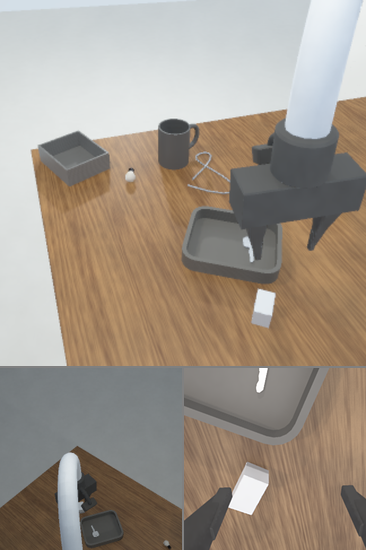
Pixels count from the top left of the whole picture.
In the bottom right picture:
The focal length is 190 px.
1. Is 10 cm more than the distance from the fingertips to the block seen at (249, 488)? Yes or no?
yes
